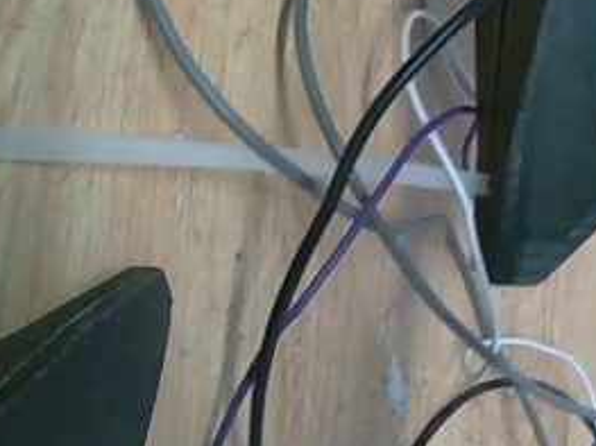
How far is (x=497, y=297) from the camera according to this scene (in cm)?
26.5

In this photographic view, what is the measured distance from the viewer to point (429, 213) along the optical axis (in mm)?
234

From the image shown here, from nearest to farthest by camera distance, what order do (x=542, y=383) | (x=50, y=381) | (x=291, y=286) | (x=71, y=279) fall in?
(x=50, y=381) < (x=71, y=279) < (x=291, y=286) < (x=542, y=383)

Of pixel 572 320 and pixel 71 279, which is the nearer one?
pixel 71 279

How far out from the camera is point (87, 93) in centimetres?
15.0

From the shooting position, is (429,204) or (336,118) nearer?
(336,118)

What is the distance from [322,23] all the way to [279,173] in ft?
0.117

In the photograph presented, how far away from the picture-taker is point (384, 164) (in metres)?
0.216

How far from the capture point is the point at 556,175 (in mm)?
181

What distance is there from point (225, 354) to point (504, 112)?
0.074m

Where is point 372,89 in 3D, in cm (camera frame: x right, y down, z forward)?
(1.8, -3.2, 21.1)

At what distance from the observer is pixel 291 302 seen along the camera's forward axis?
0.594 ft

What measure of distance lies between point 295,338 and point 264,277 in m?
0.017

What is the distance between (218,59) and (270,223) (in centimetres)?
3.5

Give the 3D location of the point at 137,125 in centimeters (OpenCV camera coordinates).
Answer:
(-2.7, -1.7, 15.8)

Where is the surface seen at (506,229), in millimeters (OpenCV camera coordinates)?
(44, 1, 184)

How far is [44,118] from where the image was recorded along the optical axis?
0.144 metres

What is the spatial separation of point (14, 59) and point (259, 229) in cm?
6.2

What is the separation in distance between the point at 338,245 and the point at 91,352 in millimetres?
89

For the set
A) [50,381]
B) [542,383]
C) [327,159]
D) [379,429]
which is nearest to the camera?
[50,381]

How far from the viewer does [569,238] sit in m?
0.187

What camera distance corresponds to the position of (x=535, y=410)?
29.0cm
